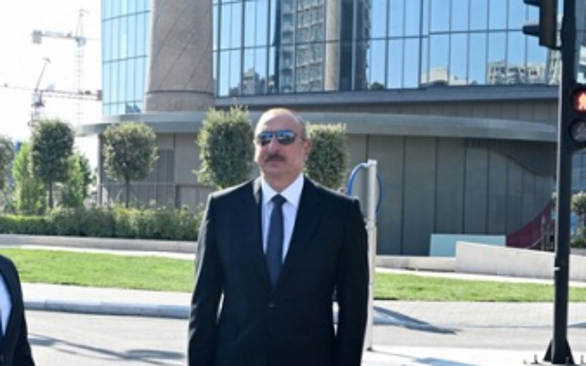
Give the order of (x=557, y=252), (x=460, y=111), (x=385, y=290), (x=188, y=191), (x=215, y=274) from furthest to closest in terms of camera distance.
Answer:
(x=460, y=111) → (x=188, y=191) → (x=385, y=290) → (x=557, y=252) → (x=215, y=274)

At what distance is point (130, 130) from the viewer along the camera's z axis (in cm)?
3579

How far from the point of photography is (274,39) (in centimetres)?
6007

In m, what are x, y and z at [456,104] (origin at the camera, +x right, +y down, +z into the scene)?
(7.84, -3.74, 53.91)

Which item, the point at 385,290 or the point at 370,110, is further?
the point at 370,110

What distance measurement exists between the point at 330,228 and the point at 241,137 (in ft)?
96.9

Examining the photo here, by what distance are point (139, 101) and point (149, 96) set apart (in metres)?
29.6

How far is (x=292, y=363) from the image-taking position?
4.14m

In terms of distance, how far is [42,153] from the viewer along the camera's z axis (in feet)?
126

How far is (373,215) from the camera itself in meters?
12.6

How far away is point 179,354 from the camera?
12.3m

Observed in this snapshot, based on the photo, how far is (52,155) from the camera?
38455 millimetres

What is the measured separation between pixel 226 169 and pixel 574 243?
1659cm

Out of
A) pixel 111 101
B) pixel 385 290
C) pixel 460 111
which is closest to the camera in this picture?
pixel 385 290

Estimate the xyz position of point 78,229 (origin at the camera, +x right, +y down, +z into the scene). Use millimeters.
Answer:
(-6734, 1474, 34968)

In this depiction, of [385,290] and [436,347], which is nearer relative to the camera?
[436,347]

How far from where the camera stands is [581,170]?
56684 mm

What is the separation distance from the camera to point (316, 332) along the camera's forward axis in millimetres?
4205

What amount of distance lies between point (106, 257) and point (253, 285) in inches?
944

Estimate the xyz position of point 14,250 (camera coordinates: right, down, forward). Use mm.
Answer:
(-7402, 1801, 29518)

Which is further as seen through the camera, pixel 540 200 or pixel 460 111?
pixel 460 111

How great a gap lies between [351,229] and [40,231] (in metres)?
32.6

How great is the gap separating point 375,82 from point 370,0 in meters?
4.30
